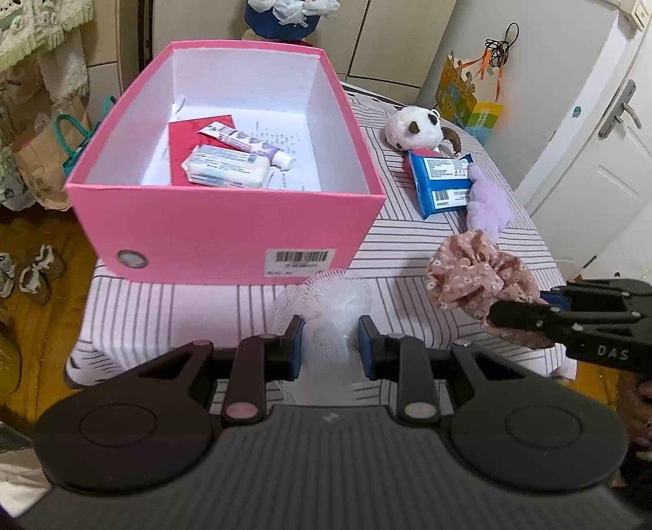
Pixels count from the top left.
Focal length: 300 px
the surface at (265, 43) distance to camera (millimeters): 318
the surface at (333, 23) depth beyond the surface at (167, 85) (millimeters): 516
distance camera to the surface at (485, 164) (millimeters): 512
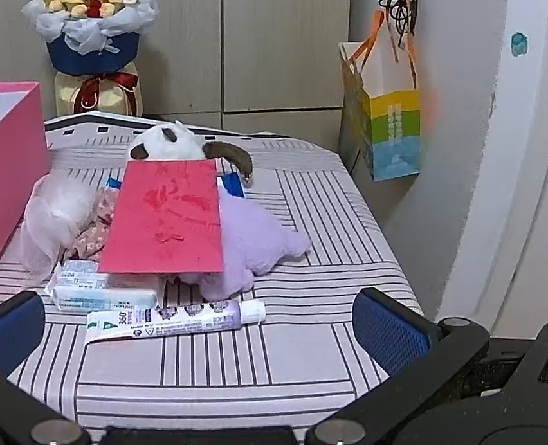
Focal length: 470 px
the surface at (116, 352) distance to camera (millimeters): 316
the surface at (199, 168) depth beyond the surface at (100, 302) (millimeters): 119
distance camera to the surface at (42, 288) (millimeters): 364
